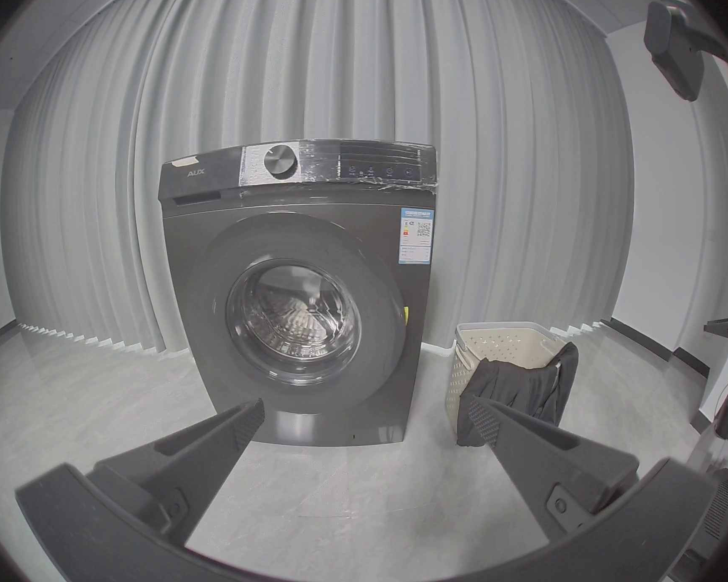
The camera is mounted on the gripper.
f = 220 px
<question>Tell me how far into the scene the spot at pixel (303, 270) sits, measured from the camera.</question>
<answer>Approx. 44 centimetres.</answer>
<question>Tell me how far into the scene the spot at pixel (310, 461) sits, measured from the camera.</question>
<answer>Approx. 57 centimetres.</answer>
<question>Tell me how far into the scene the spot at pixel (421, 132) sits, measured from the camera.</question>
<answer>Approx. 81 centimetres.</answer>
